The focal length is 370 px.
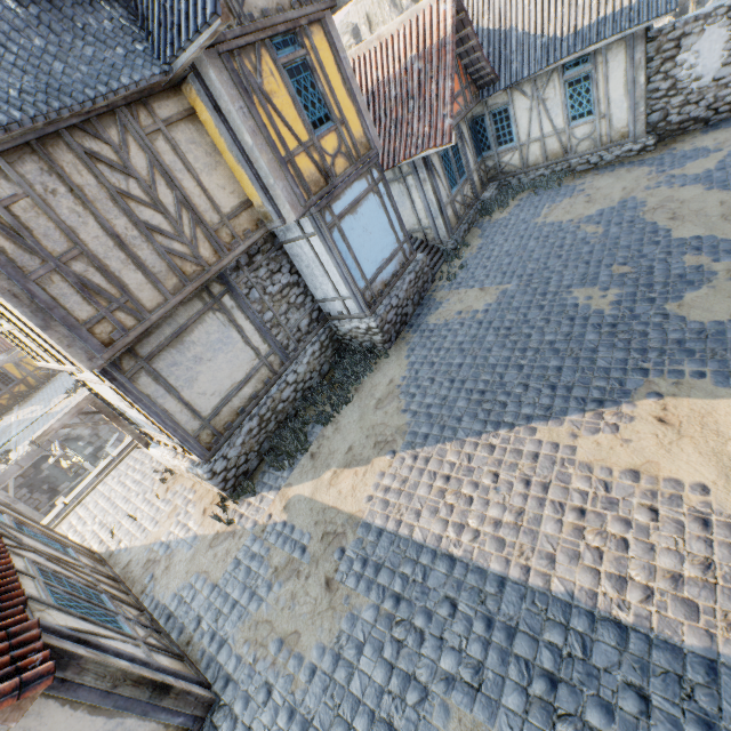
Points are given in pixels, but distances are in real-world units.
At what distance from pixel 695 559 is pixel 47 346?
31.4 feet

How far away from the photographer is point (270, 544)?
22.6 ft

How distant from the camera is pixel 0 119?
4.63m

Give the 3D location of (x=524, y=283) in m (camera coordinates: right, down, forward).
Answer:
(4.11, -2.11, 9.42)

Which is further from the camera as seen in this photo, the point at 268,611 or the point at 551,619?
the point at 268,611

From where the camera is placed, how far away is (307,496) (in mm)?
7340

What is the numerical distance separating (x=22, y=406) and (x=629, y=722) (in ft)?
104

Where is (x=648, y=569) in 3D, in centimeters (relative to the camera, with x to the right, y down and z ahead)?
(328, 237, 425)

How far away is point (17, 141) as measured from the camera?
504 centimetres

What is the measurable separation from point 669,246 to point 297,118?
337 inches

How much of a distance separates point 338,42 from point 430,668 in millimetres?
12027

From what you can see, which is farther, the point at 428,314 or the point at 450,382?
the point at 428,314

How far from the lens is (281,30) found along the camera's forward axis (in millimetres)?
7230

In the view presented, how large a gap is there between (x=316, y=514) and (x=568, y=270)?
26.8 feet

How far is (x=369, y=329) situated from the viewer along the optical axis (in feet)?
31.8

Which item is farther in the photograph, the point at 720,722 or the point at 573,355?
the point at 573,355

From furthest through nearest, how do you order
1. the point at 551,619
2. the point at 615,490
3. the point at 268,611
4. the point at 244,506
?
1. the point at 244,506
2. the point at 268,611
3. the point at 615,490
4. the point at 551,619

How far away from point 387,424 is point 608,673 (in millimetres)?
4935

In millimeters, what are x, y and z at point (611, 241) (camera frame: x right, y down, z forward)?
(6150, -3097, 9133)

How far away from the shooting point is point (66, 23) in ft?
19.6

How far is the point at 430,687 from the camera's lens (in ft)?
14.2

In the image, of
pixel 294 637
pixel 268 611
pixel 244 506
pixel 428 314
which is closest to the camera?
pixel 294 637

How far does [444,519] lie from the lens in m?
5.75
